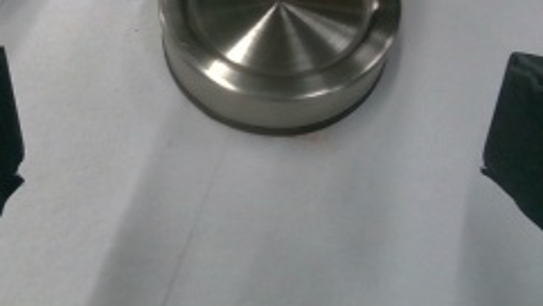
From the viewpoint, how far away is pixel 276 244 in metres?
0.138

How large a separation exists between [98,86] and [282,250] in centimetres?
7.7

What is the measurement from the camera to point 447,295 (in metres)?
0.137

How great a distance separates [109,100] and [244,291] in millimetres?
71

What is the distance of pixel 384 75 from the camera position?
0.160m

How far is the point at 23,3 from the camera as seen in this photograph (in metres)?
0.161

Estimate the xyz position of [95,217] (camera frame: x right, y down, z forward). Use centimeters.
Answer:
(-5.0, 1.8, 13.6)

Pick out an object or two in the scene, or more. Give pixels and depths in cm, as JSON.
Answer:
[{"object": "lid", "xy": [280, 14], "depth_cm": 14.4}]

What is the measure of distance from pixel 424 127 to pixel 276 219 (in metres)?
0.054

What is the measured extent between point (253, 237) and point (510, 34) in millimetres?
110

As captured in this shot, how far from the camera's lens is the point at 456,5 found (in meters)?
0.172

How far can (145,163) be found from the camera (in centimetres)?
14.3

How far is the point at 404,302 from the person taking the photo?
0.443 ft

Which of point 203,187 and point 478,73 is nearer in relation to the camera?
point 203,187

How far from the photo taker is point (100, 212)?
5.39 inches

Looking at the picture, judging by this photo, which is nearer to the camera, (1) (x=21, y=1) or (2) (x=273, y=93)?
(2) (x=273, y=93)

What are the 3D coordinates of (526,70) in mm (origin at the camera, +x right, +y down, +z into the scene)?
(41, -14, 83)

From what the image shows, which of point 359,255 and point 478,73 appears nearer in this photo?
point 359,255
